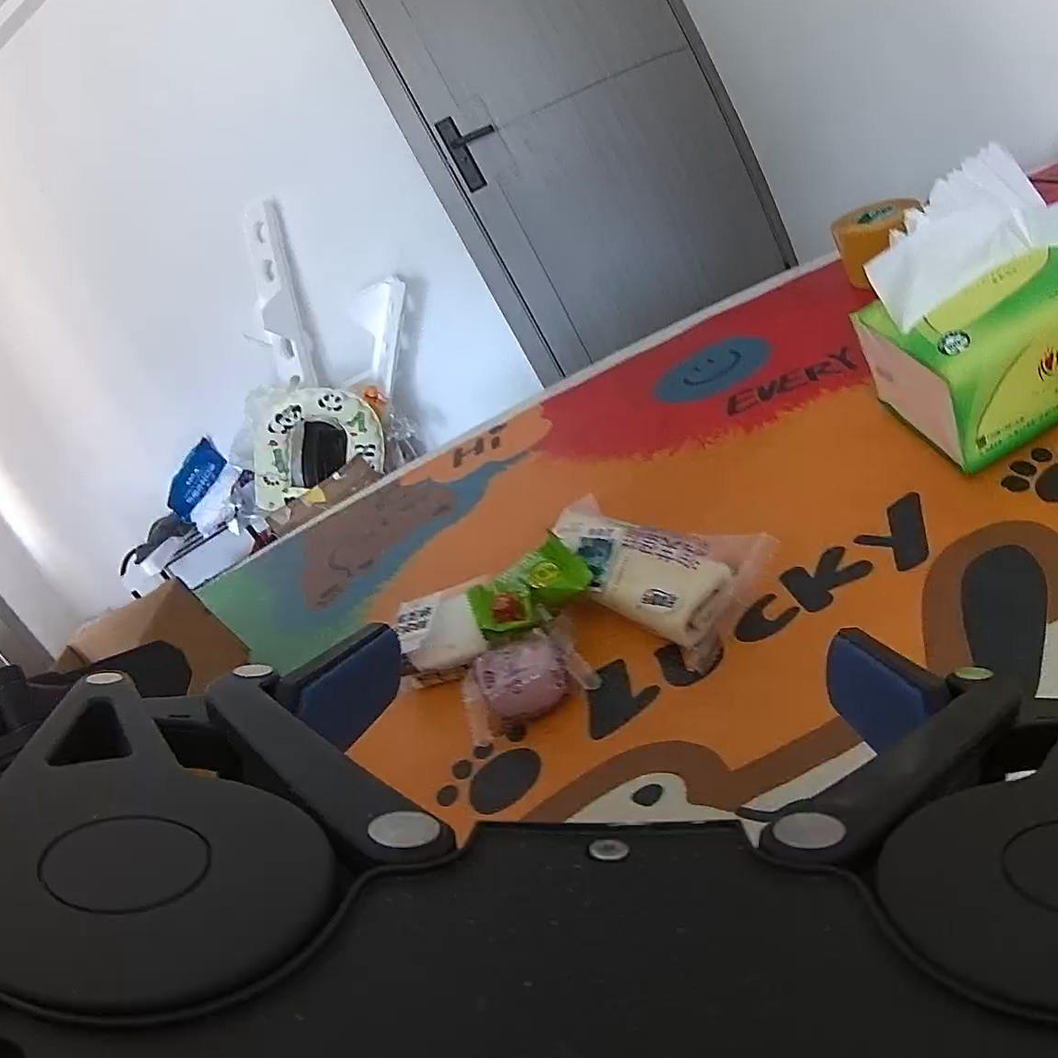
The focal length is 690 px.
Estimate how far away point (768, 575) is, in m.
0.30
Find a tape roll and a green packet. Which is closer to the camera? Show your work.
Tape roll: at (863, 234), depth ≈ 48.8 cm
Green packet: at (545, 576), depth ≈ 32.3 cm
Depths: 32.3 < 48.8
Answer: green packet
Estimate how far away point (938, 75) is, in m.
0.82
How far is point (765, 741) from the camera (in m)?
0.23
